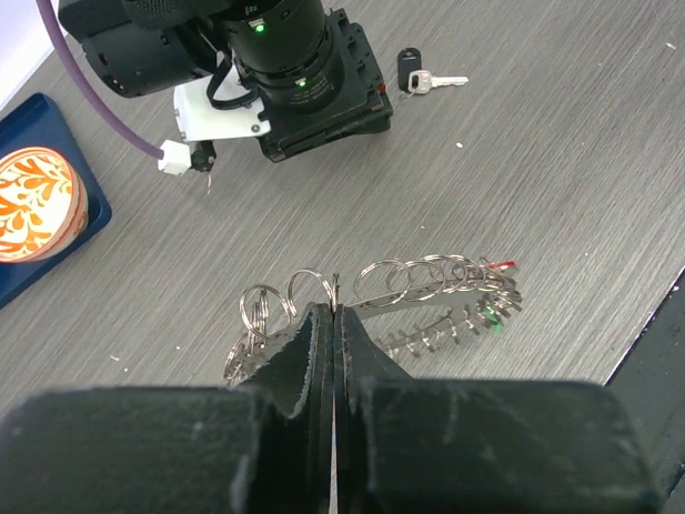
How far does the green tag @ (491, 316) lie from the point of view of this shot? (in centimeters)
The green tag @ (491, 316) lies at roughly 32.5 centimeters from the camera.

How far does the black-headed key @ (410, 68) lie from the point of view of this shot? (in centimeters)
The black-headed key @ (410, 68) lies at roughly 40.1 centimeters from the camera.

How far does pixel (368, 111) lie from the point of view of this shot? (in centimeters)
Pixel (368, 111) lies at roughly 31.0 centimeters from the camera.

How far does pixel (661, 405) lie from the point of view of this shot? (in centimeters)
Pixel (661, 405) lies at roughly 28.7 centimeters from the camera.

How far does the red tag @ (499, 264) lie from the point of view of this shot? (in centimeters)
The red tag @ (499, 264) lies at roughly 33.0 centimeters from the camera.

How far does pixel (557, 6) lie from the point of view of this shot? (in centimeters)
Pixel (557, 6) lies at roughly 38.4 centimeters from the camera.

